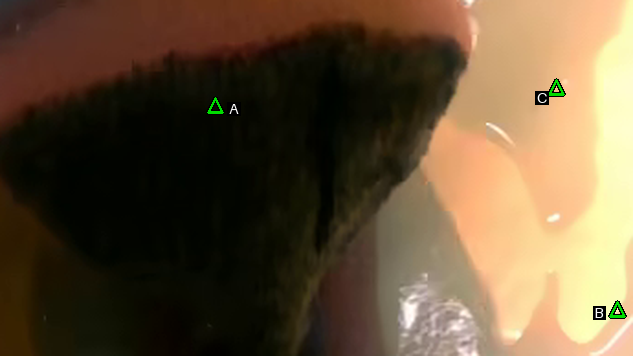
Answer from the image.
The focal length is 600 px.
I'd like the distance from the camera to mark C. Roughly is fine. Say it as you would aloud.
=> nine centimetres
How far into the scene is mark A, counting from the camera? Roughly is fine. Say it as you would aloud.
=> seven centimetres
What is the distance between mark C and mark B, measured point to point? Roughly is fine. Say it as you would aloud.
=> four centimetres
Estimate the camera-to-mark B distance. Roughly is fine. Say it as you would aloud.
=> ten centimetres
